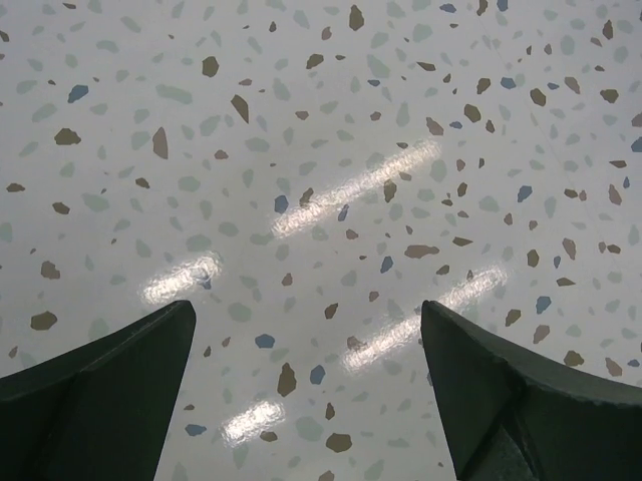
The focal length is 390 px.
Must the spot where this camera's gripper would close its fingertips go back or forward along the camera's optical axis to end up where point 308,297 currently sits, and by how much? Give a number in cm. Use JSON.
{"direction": "forward", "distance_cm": 17.8}

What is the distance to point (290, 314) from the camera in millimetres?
324

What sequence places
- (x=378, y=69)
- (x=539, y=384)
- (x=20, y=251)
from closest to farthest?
(x=539, y=384) → (x=20, y=251) → (x=378, y=69)

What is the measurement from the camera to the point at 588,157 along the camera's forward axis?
37.2 cm

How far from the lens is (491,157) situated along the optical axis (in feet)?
1.180

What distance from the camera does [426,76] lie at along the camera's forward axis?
36.0 cm

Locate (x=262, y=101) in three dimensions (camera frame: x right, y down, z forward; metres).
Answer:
(-0.057, -0.123, 0.339)

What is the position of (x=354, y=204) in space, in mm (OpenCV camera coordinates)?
(23, -34, 339)

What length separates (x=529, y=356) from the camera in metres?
0.092

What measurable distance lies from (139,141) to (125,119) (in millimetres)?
22

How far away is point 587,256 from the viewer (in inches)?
14.25

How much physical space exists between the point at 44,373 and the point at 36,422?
0.016m

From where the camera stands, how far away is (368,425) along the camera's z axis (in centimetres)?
32.2

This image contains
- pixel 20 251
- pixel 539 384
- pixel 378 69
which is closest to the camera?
pixel 539 384

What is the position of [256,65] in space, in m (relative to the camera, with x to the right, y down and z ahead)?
(-0.062, -0.156, 0.341)

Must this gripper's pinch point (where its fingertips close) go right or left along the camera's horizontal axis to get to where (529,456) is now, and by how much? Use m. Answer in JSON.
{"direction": "right", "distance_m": 0.046}

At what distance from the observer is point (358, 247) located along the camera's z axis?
336 mm

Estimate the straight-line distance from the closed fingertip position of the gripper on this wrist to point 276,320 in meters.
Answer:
0.181

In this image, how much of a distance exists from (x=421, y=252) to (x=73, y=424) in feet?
0.980

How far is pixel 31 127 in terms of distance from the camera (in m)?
0.313

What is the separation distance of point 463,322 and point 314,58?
0.993ft

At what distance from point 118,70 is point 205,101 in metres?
0.076

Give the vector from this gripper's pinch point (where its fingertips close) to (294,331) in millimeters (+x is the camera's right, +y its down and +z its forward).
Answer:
(-19, 48, 175)

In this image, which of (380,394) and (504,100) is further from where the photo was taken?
(504,100)

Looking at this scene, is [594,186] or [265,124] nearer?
[265,124]

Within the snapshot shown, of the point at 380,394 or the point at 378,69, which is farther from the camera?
the point at 378,69

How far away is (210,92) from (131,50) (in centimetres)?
7.4
